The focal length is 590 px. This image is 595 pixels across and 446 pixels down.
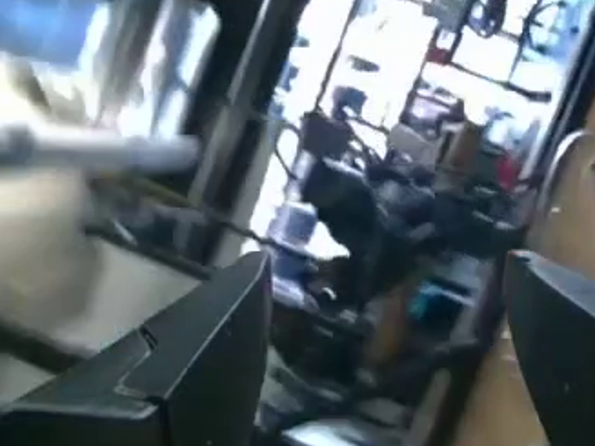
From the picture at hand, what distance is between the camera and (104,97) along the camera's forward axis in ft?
11.22

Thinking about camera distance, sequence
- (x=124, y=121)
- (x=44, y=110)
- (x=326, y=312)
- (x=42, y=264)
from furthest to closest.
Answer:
(x=124, y=121) > (x=44, y=110) > (x=42, y=264) > (x=326, y=312)

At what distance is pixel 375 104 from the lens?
3.72 metres

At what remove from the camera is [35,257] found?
2.67 meters

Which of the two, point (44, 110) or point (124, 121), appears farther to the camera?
point (124, 121)

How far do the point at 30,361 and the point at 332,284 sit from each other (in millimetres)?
438

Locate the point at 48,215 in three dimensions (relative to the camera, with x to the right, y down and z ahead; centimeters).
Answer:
(-114.0, -3.9, 281.5)

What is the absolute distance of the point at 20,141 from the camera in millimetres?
2736

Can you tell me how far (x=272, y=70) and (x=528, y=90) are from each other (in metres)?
1.64

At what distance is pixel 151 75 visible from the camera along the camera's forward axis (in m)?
3.68

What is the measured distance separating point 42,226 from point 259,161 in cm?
149.7

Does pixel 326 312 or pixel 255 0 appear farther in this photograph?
pixel 255 0

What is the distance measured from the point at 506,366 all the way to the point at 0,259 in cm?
240.6

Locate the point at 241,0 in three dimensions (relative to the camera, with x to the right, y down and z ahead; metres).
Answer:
(-0.367, -1.458, 3.829)

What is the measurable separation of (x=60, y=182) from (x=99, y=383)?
313.2cm

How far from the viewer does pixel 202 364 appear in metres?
0.07

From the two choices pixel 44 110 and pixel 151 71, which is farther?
pixel 151 71

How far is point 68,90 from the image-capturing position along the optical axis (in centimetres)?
317.9

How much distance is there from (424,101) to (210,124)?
1.41 metres

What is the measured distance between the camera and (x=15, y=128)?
2712 millimetres

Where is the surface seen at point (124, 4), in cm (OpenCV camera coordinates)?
(-96.8, -123.1, 332.9)

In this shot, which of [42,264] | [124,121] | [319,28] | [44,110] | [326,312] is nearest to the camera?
[326,312]

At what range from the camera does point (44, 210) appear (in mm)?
2819
